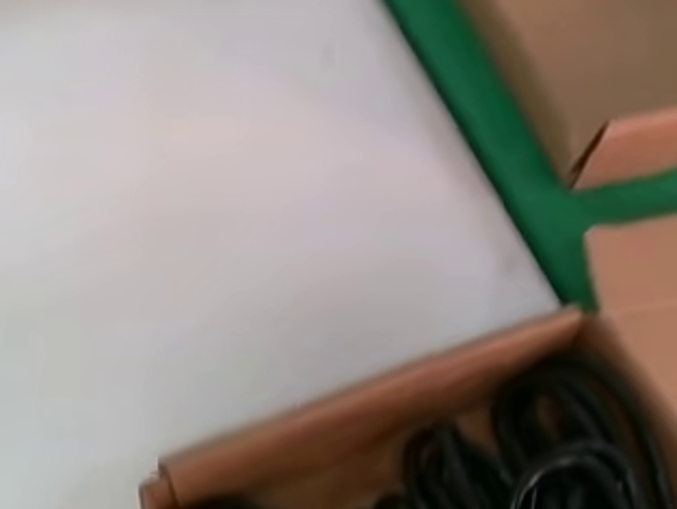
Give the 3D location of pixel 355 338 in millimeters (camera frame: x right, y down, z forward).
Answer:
(8, 39, 389)

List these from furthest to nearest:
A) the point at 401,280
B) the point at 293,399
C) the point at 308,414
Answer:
the point at 401,280, the point at 293,399, the point at 308,414

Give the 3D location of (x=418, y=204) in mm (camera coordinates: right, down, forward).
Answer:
(42, -25, 435)

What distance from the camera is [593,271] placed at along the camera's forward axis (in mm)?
361

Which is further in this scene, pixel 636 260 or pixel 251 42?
pixel 251 42

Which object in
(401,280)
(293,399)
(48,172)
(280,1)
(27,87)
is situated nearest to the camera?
(293,399)

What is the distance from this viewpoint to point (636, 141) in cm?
40.2

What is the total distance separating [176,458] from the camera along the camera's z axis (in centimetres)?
29.7

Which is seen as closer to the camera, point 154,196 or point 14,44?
point 154,196

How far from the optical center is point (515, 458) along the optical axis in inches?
13.65

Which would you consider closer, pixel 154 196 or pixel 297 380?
pixel 297 380

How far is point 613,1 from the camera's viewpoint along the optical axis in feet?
1.691

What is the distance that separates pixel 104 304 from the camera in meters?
0.395

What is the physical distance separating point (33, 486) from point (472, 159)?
0.263 m

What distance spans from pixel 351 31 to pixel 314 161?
0.104m

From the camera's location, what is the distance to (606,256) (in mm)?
368

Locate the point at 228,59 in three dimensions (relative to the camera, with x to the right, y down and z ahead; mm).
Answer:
(-60, -108, 490)

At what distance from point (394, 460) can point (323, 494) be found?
33 mm

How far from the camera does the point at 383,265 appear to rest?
413 mm

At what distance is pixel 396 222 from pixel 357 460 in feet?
0.429

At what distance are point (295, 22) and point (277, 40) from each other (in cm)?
1.8

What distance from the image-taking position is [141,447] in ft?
1.169

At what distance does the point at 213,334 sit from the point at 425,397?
0.107 meters
